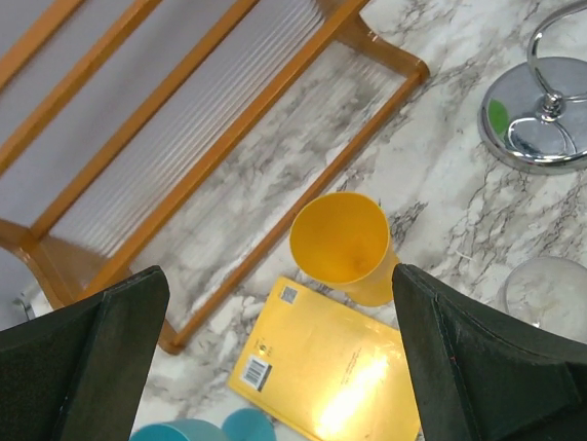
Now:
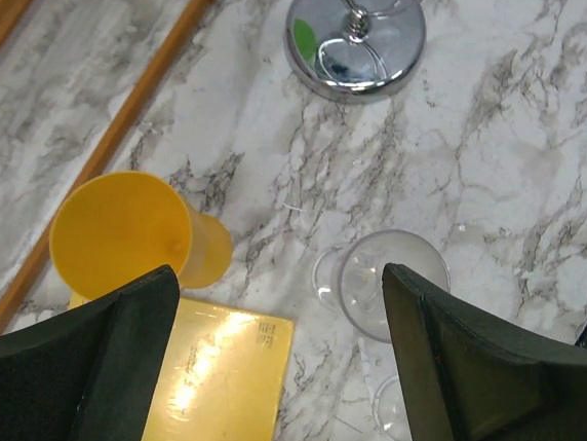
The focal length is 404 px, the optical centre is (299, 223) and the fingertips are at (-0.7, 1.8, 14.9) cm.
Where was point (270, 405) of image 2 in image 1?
[413, 422]
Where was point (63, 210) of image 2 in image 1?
[301, 213]
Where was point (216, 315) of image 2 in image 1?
[379, 331]
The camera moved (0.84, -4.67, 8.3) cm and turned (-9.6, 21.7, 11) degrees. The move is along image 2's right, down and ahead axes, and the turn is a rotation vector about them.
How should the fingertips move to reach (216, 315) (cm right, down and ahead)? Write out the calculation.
Same point in image 1: (379, 331)
Lens distortion: small
With the camera's turn undone = (379, 331) rotated by (9.6, -21.7, -11) degrees = (237, 258)
Shift in y = 258 - 315 = -57 px
Pixels from centre = 258 - 223 = 35 px
Depth = (focal length · move down - pixels from centre · move ahead) / shift = (404 · (-4.67) - 35 · 8.3) / (-57) = (-1886.68 - 290.5) / (-57) = -2177.18 / (-57) = 38.2 cm
Right of the camera = (x - centre x) · depth / focal length = (216 - 299) · 38.2 / 404 = -7.8 cm
Down from the camera = (y - centre y) · depth / focal length = (315 - 223) · 38.2 / 404 = 8.7 cm
Offset = (right, down, depth) - fingertips = (-7.8, 8.7, 38.2) - (-0.7, 1.8, 14.9) = (-7.1, 6.9, 23.3) cm
Between the fingers? no
